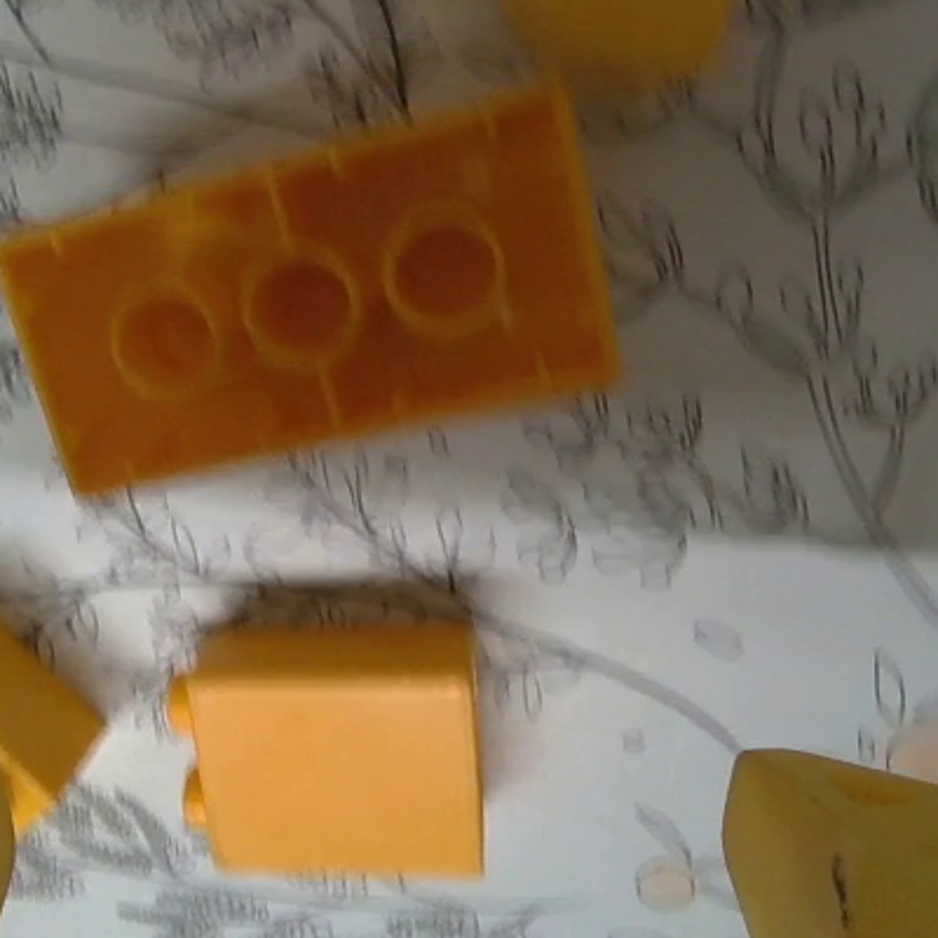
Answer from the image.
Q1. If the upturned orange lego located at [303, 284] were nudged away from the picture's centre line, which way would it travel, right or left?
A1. left

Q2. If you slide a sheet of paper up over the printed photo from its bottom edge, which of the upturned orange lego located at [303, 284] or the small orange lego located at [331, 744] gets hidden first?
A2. the small orange lego

